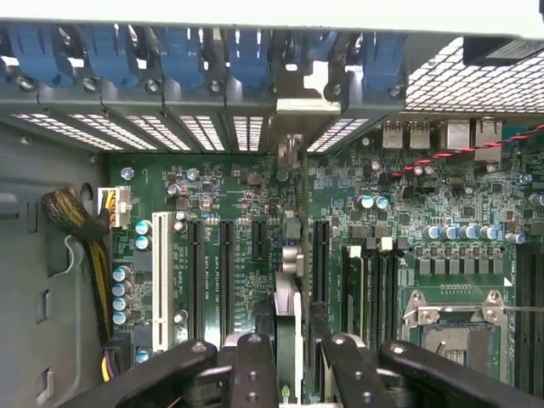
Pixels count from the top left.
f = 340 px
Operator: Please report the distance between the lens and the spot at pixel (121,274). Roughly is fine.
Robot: Roughly 8 in.
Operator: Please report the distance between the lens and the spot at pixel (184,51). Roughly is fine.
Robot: Roughly 4 in.
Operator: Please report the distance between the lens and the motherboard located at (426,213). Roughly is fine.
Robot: Roughly 9 in.
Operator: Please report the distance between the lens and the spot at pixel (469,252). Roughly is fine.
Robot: Roughly 9 in.
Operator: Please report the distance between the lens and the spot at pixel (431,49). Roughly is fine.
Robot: Roughly 4 in.
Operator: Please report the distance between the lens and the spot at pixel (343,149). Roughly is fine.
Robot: Roughly 9 in.
